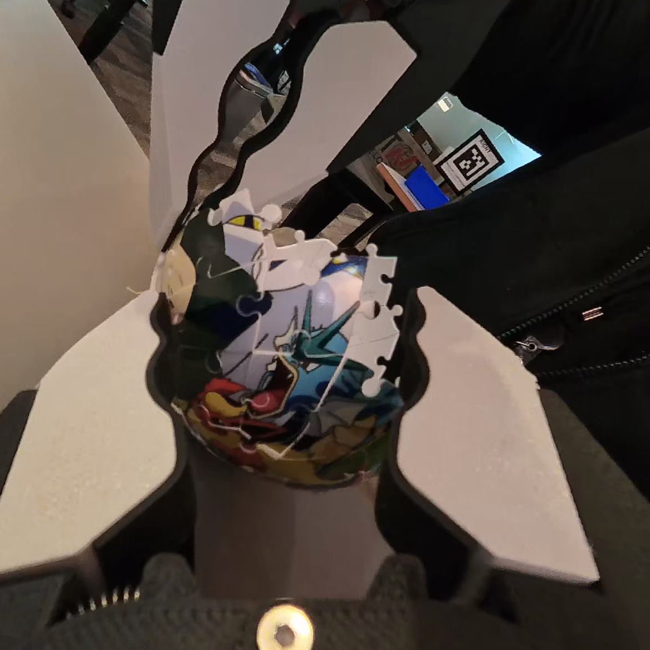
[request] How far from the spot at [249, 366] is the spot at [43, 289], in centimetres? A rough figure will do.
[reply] 10 centimetres
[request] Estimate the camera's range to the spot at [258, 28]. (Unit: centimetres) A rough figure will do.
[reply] 12 centimetres
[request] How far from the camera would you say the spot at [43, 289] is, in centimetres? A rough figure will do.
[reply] 17 centimetres
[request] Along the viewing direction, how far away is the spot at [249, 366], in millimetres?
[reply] 130 millimetres
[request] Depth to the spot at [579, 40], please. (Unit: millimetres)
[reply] 321 millimetres
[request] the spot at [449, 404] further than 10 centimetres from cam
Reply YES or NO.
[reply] NO
